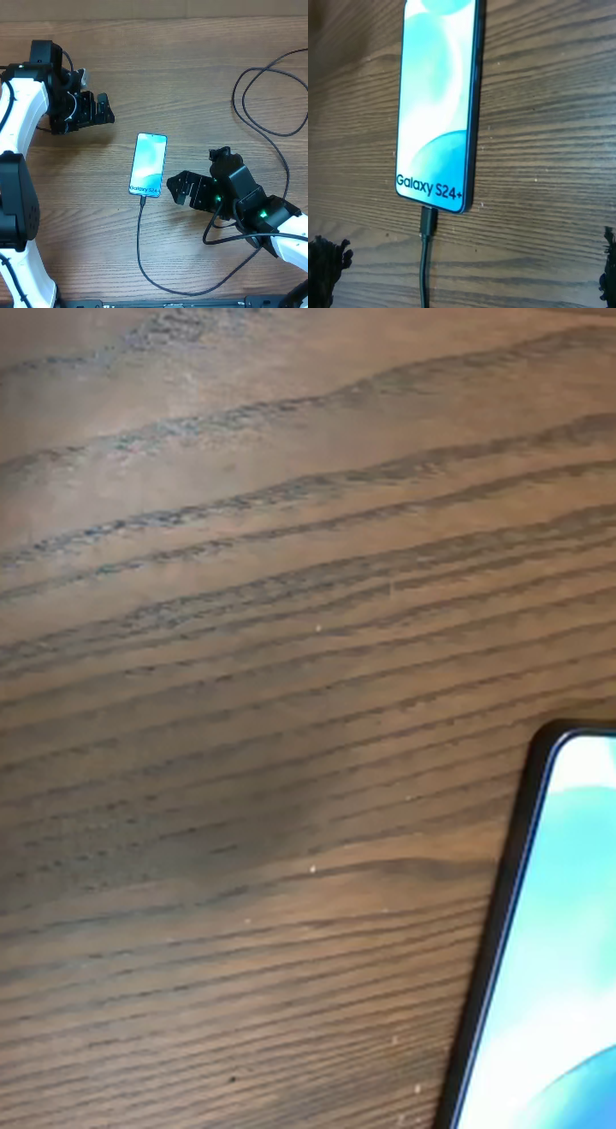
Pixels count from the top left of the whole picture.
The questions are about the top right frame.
Going by the picture from the wrist, should the gripper shift up or shift down to point at the phone located at (440,102)?
A. down
B. up
Answer: B
Compute the distance along the gripper's forward axis from the finger tips to the phone located at (440,102).
A. 88 mm
B. 123 mm
Answer: B
The phone located at (440,102) right of the gripper?
A. Yes
B. No
Answer: B
